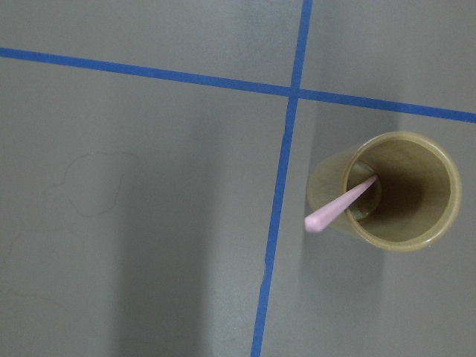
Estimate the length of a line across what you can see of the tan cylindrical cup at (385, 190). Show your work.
Physical size ≈ 7.9 cm
Opposite edges: (364, 240), (410, 132)
Size in the image = √((410 - 364)² + (240 - 132)²) = 117 px
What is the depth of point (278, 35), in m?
0.366
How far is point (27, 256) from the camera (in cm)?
36.5
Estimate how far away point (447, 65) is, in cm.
36.2
